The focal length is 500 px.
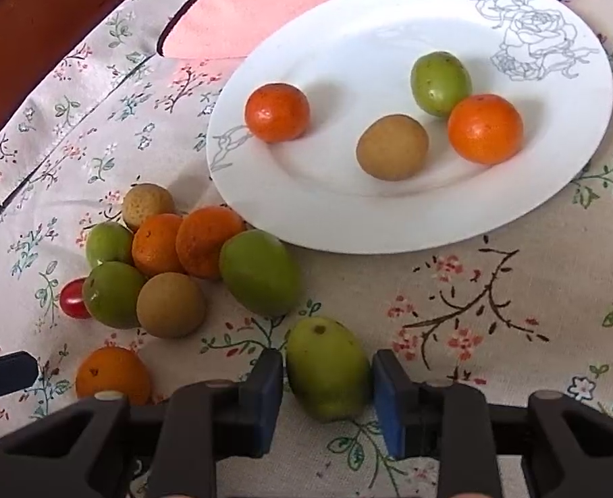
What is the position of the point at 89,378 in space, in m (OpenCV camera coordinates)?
(-0.088, 0.052, 0.185)

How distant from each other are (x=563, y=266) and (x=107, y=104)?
0.359m

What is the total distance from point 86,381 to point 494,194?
0.577 ft

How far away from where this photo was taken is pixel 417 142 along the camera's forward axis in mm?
192

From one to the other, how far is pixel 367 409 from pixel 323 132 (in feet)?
0.450

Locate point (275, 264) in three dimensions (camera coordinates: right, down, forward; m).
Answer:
(-0.011, 0.006, 0.186)

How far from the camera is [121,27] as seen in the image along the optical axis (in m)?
0.406

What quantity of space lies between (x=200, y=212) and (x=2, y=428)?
0.541 ft

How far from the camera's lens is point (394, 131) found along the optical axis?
0.637 feet

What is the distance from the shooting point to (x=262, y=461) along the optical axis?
6.57 inches

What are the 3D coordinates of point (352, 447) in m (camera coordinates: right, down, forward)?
(0.015, 0.066, 0.159)

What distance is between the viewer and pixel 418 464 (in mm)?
149

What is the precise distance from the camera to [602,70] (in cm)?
18.9

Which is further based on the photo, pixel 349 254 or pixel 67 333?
pixel 67 333

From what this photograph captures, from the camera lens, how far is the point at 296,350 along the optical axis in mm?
142

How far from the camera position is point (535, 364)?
15.1 cm

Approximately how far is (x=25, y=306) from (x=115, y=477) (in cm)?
23.7

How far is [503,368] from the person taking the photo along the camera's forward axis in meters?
0.154

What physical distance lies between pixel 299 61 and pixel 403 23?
6.6 cm

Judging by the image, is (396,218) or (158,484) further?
(396,218)

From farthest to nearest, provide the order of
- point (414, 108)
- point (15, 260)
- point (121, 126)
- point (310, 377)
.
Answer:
point (121, 126) → point (15, 260) → point (414, 108) → point (310, 377)

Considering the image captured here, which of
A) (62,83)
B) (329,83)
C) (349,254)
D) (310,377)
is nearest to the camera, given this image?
(310,377)

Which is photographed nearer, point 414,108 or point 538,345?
point 538,345
